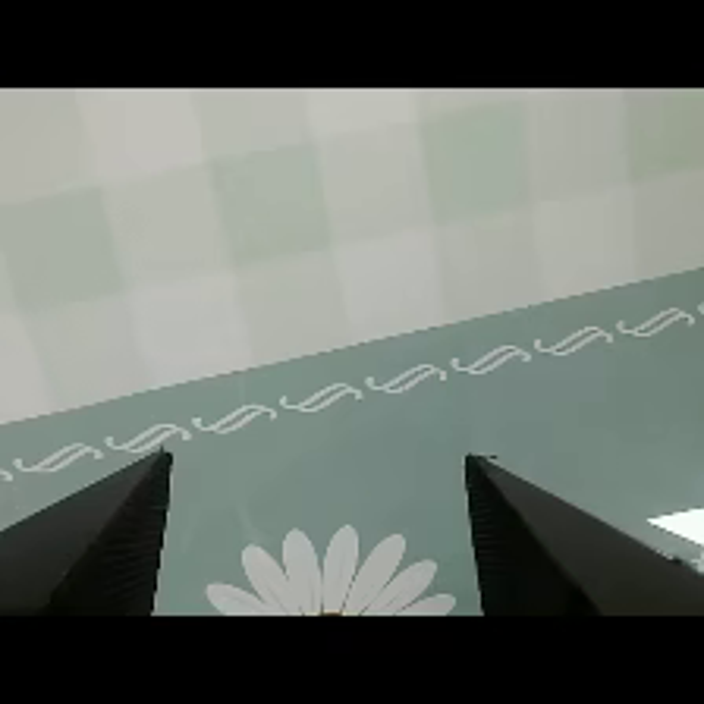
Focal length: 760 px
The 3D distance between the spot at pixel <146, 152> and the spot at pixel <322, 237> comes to 6.9 cm.
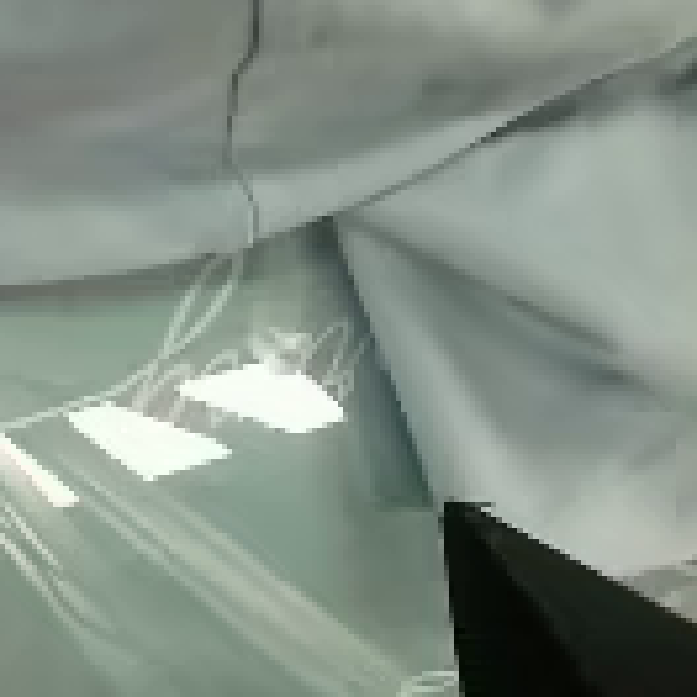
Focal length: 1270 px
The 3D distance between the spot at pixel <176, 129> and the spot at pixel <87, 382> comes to 4.7 cm.
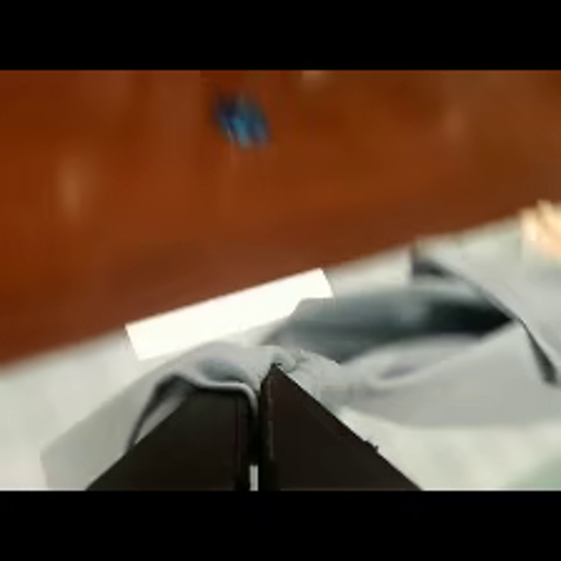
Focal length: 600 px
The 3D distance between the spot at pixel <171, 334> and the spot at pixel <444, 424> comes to 39.6 cm.
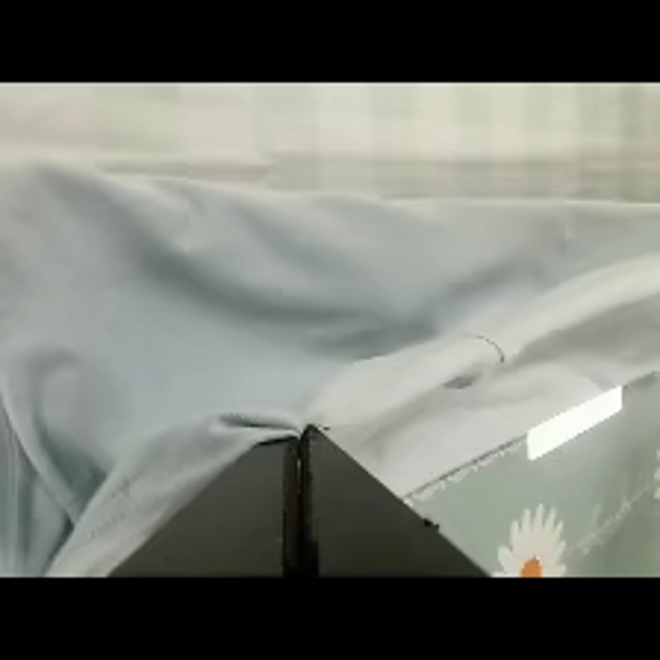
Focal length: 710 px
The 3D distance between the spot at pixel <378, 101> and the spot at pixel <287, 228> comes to 9.6 cm.
